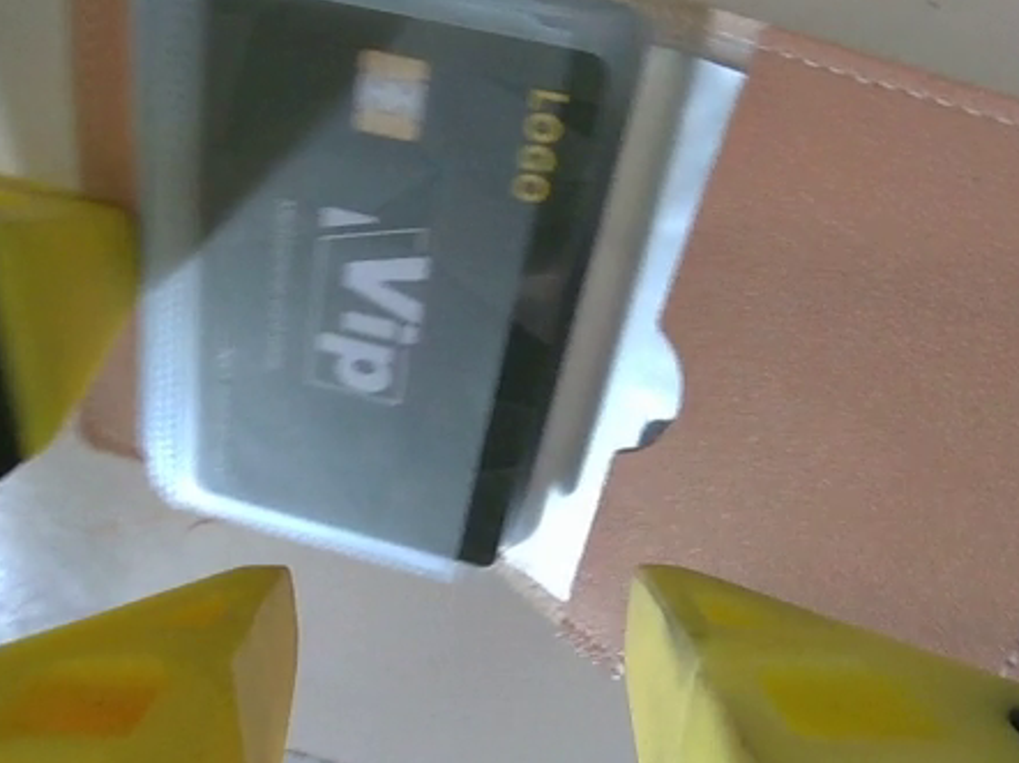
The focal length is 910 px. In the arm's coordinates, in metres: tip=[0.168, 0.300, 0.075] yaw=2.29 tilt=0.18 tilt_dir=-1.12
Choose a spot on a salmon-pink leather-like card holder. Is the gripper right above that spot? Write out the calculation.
Salmon-pink leather-like card holder: at (916, 333)
Where the gripper would land: (517, 382)
Gap right in the image ≈ 0.059 m
Gap up in the image ≈ 0.007 m
Image right, in the arm's axes = (cos(yaw), sin(yaw)) = (cos(2.29), sin(2.29)) = (-0.659, 0.752)
Image up, in the arm's axes = (-sin(yaw), cos(yaw)) = (-0.752, -0.659)
Move = gap right * image right + gap up * image up = 0.059 * (-0.659, 0.752) + 0.007 * (-0.752, -0.659) = (-0.044, 0.040) m
Goal = tip + move = (0.168, 0.300) + (-0.044, 0.040) = (0.124, 0.340) m
Distance to move = sqrt((-0.044)^2 + 0.040^2) = 0.059 m
Lined up (within 0.02 m)? 0.059 >= 0.02, so no
